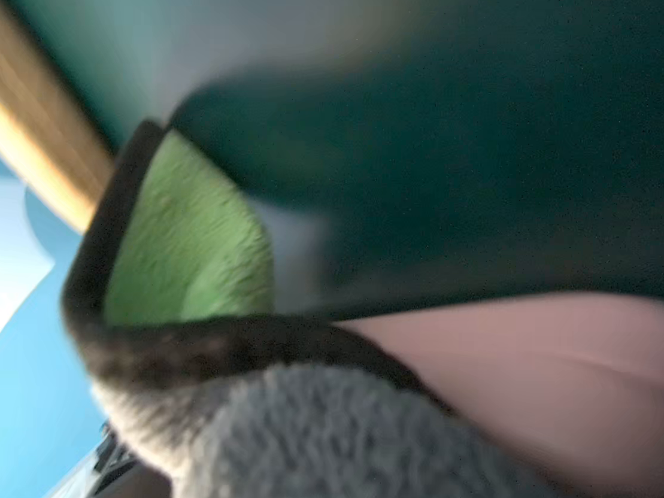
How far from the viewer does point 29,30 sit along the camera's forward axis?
16.1 cm

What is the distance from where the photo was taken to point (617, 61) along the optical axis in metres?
0.044

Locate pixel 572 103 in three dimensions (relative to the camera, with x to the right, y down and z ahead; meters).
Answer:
(0.027, -0.015, 0.048)

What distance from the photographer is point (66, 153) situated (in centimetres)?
17.7

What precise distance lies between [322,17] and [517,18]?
25 millimetres

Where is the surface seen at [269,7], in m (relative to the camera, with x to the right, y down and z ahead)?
(-0.009, -0.033, 0.062)

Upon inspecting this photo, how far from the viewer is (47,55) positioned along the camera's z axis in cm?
16.6

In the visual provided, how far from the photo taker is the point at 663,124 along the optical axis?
4.5cm

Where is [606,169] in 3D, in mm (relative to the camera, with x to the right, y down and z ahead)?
(33, -9, 50)

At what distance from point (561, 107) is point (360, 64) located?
2.6 centimetres

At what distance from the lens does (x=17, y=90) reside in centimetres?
16.5

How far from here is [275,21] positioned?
62 mm

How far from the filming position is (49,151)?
174mm

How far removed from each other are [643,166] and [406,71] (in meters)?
0.030

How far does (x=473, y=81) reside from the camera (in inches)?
2.04
